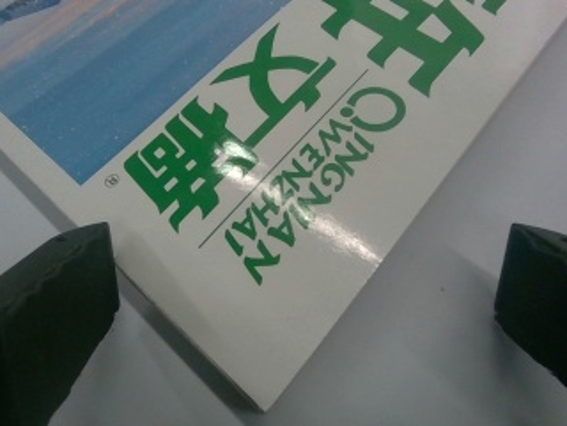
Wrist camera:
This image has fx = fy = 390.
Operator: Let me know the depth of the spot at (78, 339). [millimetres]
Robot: Around 72 millimetres
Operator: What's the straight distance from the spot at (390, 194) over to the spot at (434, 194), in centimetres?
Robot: Around 1.5 centimetres
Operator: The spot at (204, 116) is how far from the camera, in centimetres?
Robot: Around 10.2 centimetres
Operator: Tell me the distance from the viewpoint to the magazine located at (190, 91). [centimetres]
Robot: Around 10.7 centimetres
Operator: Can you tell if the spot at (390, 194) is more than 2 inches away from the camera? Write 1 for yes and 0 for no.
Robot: 1
